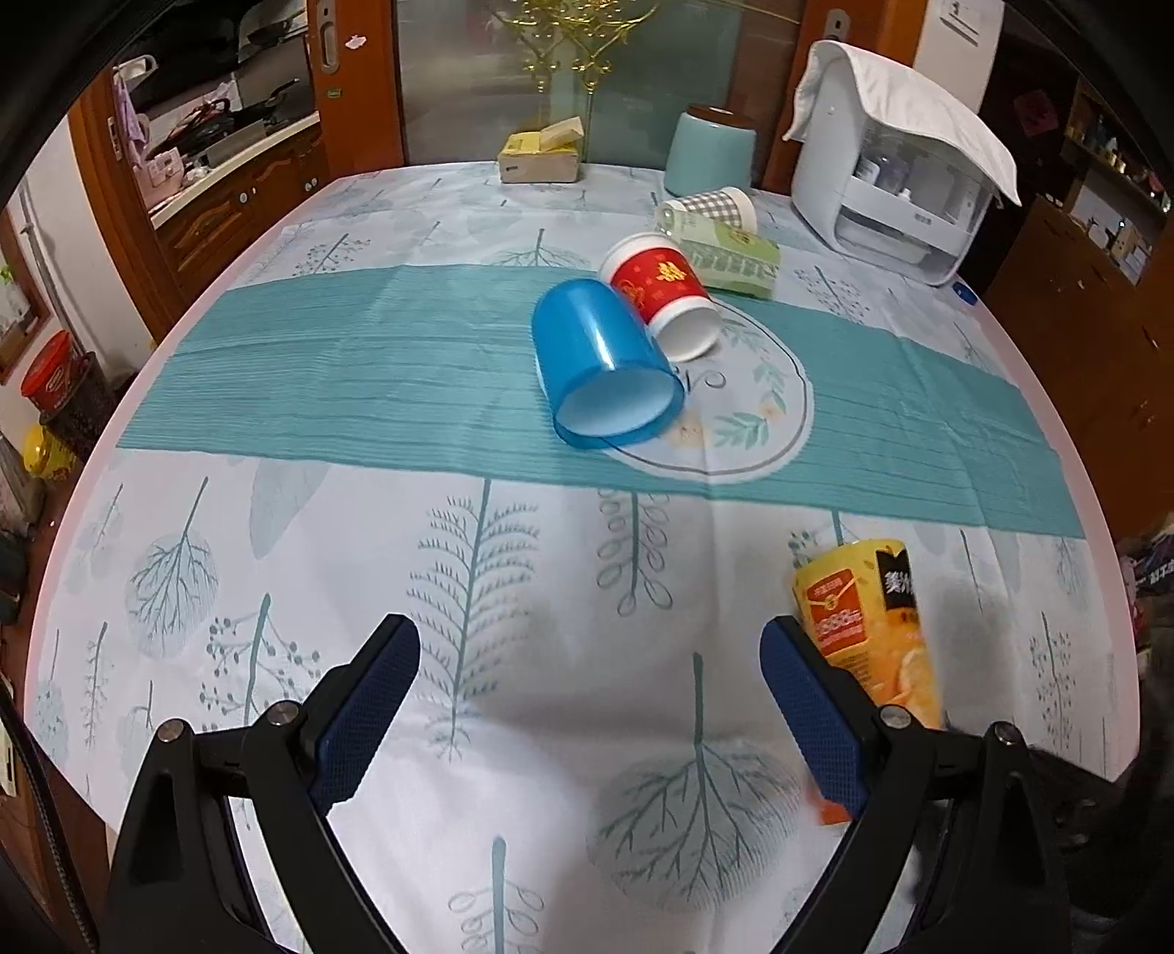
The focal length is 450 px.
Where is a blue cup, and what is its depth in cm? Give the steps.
Location: (613, 389)
Endpoints: (539, 381), (655, 344)
Size in pixels = √((655 - 539)² + (381 - 344)²) = 122 px
Actual size ≈ 6.6 cm
Distance = focal length · actual size / size in pixels = 450 · 6.6 / 122 = 24.3 cm
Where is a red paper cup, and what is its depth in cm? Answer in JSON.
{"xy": [646, 266], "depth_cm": 27.0}
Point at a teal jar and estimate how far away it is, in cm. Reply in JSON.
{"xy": [711, 153], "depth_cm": 41.2}
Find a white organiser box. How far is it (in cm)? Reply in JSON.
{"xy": [915, 230], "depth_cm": 38.2}
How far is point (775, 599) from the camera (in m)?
0.22
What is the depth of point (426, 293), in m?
0.34
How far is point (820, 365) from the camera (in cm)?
32.2
